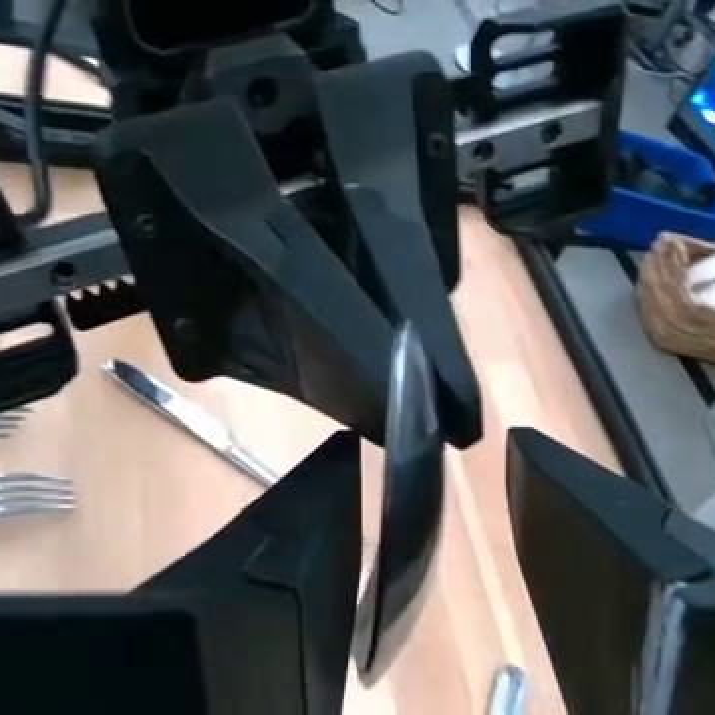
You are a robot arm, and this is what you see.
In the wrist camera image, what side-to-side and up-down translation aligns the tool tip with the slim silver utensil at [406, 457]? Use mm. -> Move 6 mm left and 13 mm up.
